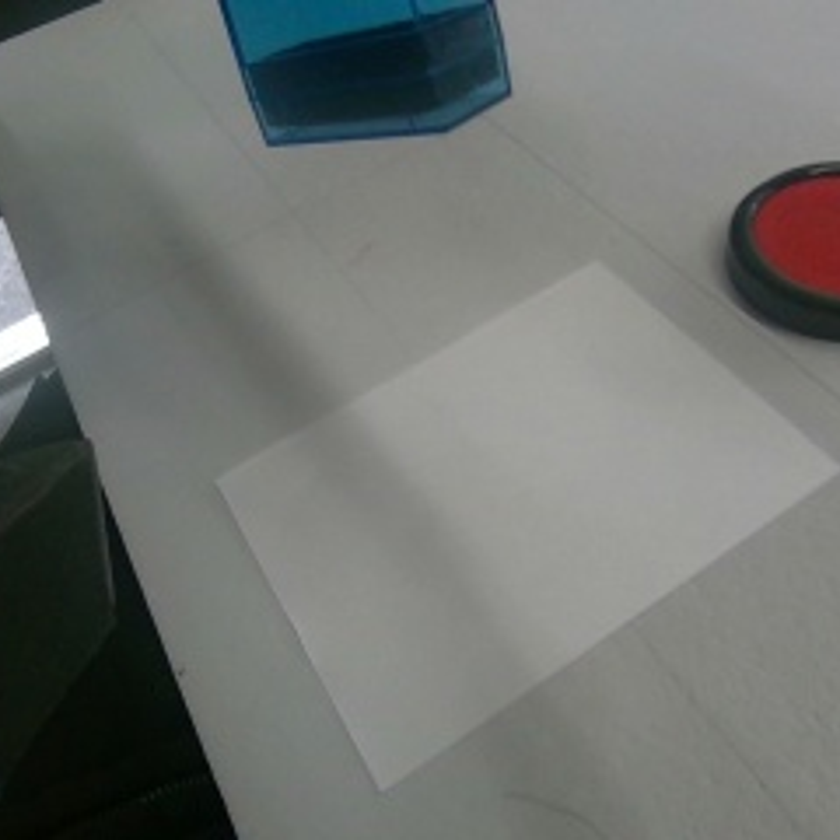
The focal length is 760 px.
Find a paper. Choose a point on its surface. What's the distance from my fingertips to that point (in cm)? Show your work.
Where the fingertips would meet: pixel (471, 463), depth ≈ 11.2 cm
Paper: pixel (491, 509), depth ≈ 21.7 cm
Forward = object depth - fingertip depth = 21.7 - 11.2 = 10.5 cm
Right of the fingertips ≈ 1.4 cm
Down from the fingertips ≈ 1.9 cm
Distance = sqrt(forward^2 + right^2 + down^2) = sqrt(10.5^2 + 1.4^2 + 1.9^2) = 10.8 cm
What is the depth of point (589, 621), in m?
0.195
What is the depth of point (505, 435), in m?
0.230
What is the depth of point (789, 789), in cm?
16.7
